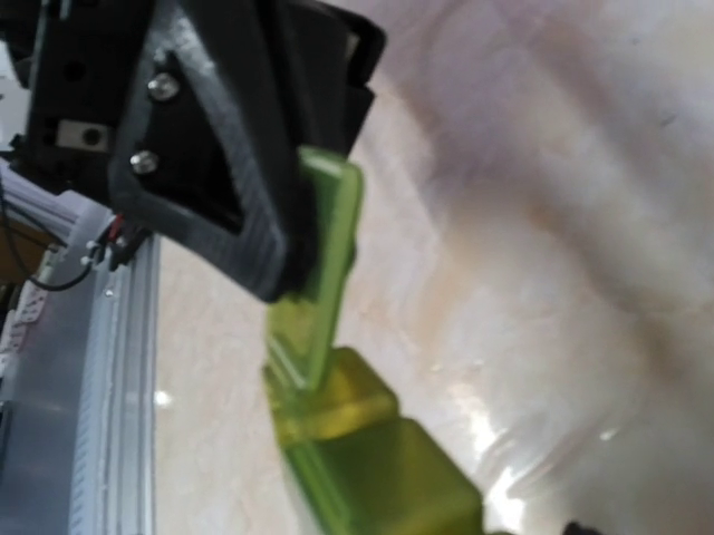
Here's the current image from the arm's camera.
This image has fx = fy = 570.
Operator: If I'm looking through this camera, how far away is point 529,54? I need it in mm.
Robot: 203 millimetres
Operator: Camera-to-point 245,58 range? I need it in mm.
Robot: 115 millimetres
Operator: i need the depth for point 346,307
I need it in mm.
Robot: 228 millimetres
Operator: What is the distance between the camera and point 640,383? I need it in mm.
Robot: 127 millimetres
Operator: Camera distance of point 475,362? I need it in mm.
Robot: 169 millimetres
